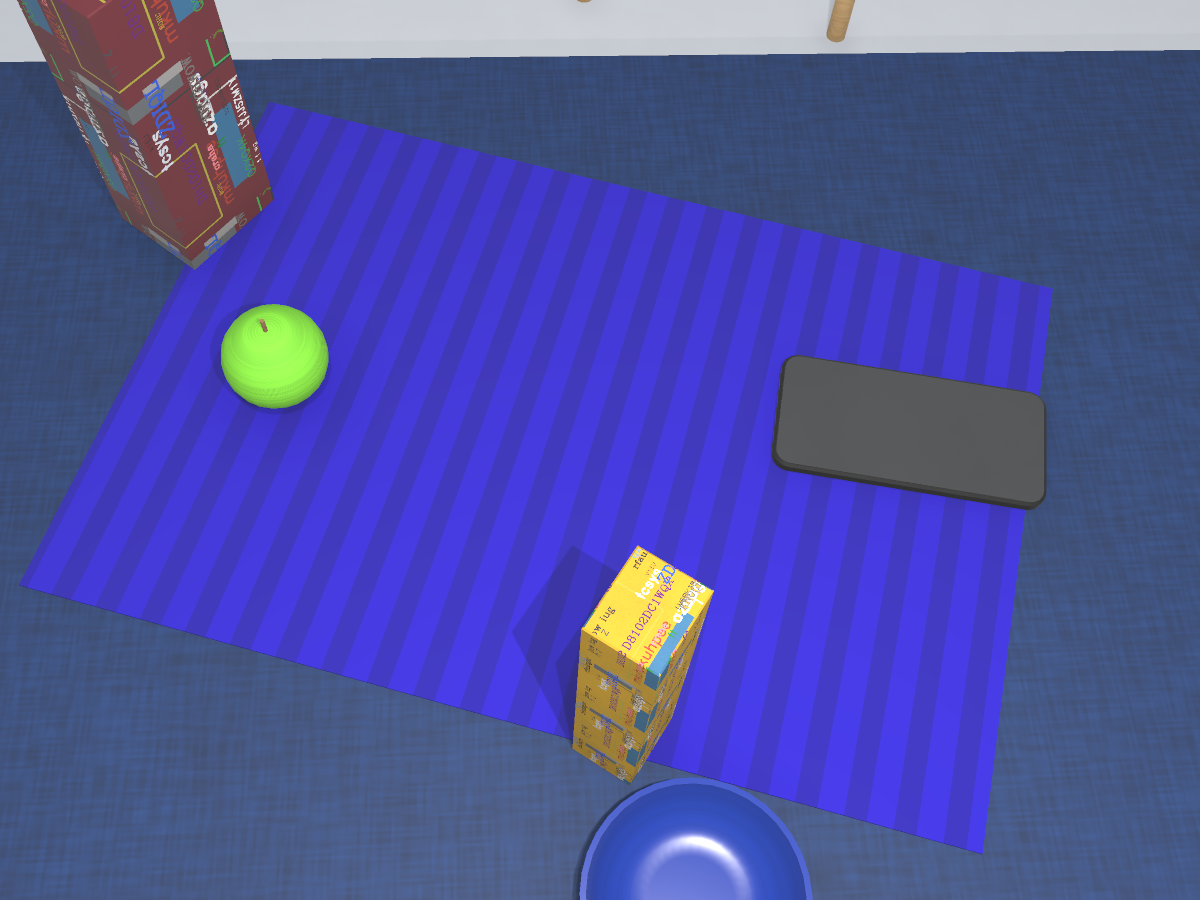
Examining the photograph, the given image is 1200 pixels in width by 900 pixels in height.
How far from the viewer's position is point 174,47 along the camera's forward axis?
0.663 metres

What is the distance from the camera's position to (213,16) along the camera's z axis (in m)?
0.673

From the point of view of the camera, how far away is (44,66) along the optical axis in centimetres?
86.1

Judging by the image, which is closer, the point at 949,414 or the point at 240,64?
the point at 949,414

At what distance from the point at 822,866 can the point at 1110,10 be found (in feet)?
5.530

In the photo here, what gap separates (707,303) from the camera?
2.597 ft

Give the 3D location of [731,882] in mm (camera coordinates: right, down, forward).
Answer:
(66, 216, 630)

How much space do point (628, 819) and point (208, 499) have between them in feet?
0.977

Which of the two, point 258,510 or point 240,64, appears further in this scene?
point 240,64

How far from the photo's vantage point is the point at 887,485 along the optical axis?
2.407 ft

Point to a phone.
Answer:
(911, 432)

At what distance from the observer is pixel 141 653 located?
26.63 inches

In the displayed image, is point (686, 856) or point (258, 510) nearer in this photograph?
point (686, 856)

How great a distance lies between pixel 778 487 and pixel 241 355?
315mm

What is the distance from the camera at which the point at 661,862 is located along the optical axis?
2.077 ft

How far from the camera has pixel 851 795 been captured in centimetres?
65.5

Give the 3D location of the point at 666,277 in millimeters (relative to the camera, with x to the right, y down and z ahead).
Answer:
(42, -110, 799)

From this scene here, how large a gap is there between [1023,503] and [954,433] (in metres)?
0.057
